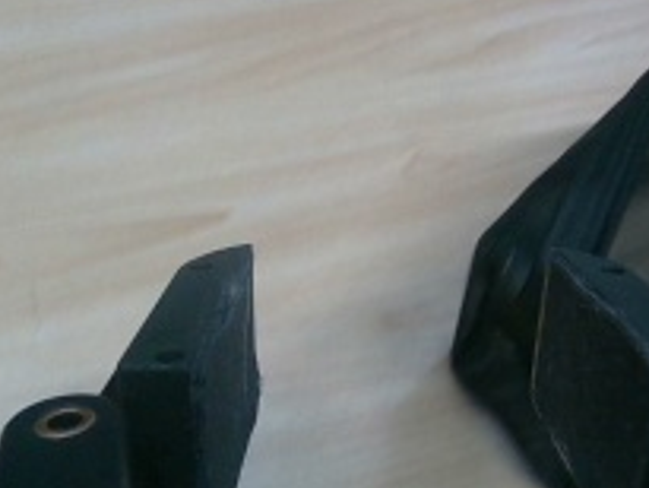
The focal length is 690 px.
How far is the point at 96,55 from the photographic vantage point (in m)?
0.27

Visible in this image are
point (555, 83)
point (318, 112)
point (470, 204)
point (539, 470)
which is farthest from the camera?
point (555, 83)

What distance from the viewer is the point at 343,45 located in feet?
0.94

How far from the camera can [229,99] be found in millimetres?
263

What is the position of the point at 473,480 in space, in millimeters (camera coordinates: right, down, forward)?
(39, 62, 177)

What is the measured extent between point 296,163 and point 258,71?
52mm

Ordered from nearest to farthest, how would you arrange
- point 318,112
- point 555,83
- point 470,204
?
point 470,204 < point 318,112 < point 555,83

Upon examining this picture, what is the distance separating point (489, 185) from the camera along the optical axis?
0.24 meters

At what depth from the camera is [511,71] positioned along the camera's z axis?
28.5 centimetres

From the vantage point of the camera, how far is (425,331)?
20.5 cm

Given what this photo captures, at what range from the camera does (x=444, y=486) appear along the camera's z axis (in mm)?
176

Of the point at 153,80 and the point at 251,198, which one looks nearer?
the point at 251,198

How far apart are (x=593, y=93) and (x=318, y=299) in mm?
153

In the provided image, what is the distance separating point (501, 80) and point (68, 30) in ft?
0.58

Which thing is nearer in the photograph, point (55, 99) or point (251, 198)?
point (251, 198)

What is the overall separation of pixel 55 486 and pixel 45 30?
0.852 ft

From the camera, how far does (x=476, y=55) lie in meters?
0.29

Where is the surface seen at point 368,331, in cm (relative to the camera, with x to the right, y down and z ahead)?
(1.3, 2.6, 20.4)

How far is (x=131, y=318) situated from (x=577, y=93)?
0.20 metres

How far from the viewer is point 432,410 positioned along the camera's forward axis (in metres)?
0.19

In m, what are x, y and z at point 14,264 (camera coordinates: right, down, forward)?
(-0.095, 0.006, 0.211)

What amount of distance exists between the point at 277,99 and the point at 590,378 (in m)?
0.20
